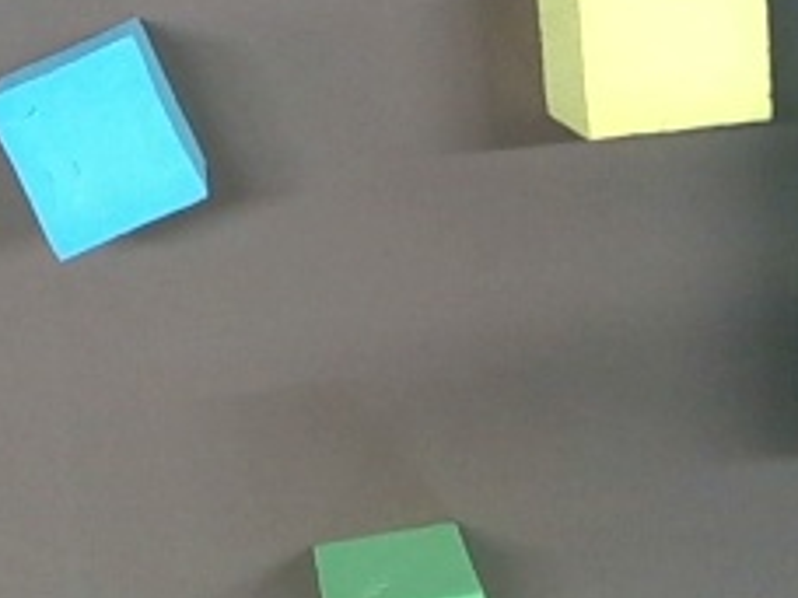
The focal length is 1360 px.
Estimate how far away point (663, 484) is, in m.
0.553
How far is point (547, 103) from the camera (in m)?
0.515
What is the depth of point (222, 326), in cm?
54.0
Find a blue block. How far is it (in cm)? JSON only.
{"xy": [96, 134], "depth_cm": 46.5}
